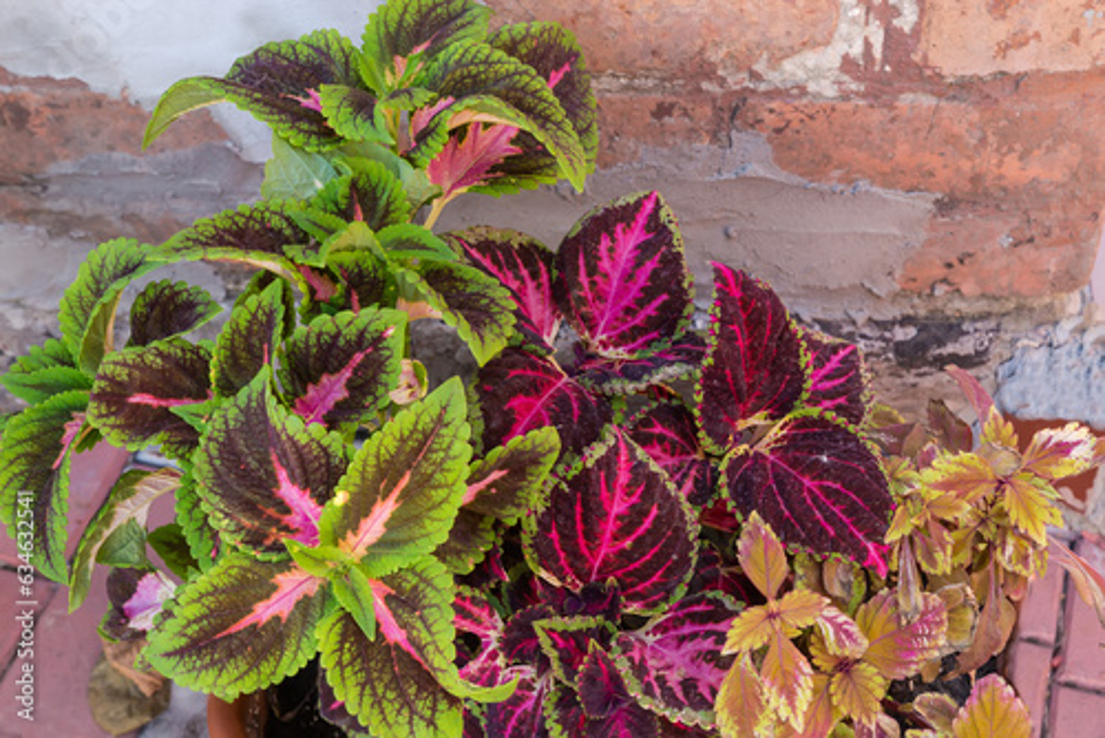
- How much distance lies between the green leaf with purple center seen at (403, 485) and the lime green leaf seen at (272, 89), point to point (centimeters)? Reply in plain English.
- It's about 18cm.
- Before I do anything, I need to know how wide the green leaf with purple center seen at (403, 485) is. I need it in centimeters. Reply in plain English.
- Roughly 4cm.
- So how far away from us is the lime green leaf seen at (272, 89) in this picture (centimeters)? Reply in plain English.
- 56cm from the camera.
